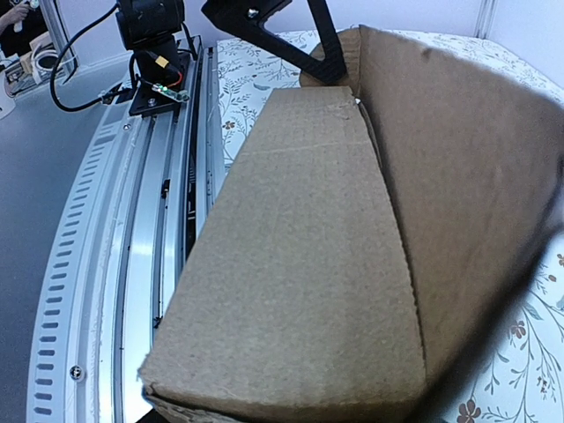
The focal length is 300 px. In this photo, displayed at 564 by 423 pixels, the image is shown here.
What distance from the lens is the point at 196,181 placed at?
263 millimetres

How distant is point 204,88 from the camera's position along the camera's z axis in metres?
0.379

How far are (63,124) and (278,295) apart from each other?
1.508ft

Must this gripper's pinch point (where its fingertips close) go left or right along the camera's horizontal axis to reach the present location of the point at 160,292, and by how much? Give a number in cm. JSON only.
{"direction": "left", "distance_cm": 8.7}

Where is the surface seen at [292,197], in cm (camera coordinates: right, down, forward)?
(0.3, -0.4, 9.3)

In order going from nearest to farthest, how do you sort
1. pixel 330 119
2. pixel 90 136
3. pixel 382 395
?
pixel 382 395, pixel 330 119, pixel 90 136

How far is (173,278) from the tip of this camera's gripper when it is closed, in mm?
132

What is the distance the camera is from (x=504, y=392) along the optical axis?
0.431 feet

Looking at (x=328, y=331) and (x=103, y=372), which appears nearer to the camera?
(x=328, y=331)

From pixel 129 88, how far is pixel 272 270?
45.1cm

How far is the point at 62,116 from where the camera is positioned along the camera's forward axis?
370mm

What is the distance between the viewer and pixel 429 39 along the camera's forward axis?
521 millimetres

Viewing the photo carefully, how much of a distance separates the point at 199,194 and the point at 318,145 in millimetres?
162

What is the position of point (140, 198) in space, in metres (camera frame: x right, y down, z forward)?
(-0.128, -0.010, 0.249)

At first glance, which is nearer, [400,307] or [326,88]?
[400,307]

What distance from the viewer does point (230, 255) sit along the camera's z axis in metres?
0.076

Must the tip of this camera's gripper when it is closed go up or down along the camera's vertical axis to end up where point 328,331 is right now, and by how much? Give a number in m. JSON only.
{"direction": "up", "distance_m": 0.026}

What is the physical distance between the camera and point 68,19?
0.425 metres

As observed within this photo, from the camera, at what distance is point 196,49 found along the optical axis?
49.0cm

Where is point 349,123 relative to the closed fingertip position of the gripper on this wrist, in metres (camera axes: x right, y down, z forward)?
(0.029, -0.092, 0.038)

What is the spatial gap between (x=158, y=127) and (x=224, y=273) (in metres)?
0.303

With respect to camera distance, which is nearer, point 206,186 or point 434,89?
point 434,89

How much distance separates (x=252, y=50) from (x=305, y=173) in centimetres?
44.5

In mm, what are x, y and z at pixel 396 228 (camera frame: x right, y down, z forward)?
(32, 5, 81)

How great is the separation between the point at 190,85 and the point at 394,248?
1.293 feet

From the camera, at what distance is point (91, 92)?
0.411 m

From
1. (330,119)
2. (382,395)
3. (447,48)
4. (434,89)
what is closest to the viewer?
(382,395)
